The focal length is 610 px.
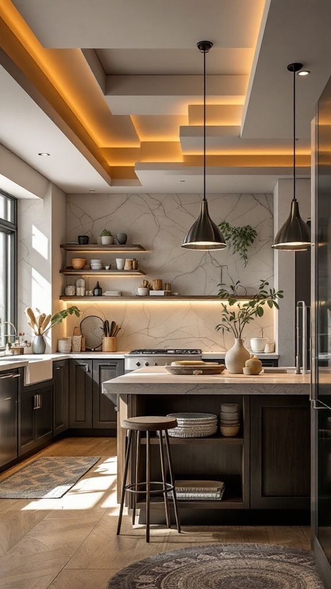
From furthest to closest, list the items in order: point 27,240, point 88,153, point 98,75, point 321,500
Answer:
1. point 27,240
2. point 88,153
3. point 98,75
4. point 321,500

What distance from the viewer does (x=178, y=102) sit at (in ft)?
16.6

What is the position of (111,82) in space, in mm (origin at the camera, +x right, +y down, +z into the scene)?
(-420, -1656, 4789)

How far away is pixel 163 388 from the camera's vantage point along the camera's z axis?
3.77m

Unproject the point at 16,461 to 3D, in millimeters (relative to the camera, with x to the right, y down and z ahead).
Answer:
(-1318, 1476, 5434)

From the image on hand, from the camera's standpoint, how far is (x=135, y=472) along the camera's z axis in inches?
149

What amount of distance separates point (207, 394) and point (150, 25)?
7.27ft

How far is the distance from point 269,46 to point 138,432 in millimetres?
2394

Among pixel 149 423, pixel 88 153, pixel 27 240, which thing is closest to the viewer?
pixel 149 423

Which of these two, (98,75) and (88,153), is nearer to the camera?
(98,75)

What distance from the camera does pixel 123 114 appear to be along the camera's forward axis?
531cm

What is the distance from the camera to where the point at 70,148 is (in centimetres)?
551

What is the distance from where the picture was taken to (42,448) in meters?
6.20

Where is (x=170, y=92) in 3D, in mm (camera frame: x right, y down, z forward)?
(39, -1608, 4875)

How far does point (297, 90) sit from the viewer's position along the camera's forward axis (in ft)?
13.7

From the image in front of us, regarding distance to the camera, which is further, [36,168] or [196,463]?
[36,168]

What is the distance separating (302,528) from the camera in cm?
374

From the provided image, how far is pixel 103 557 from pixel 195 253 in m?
4.64

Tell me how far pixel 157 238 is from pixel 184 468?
3902 mm

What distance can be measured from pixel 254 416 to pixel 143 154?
12.8 feet

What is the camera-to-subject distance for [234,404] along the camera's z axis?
3.91 metres

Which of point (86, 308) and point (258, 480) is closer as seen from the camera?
point (258, 480)

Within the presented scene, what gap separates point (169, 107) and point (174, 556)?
3.57 m
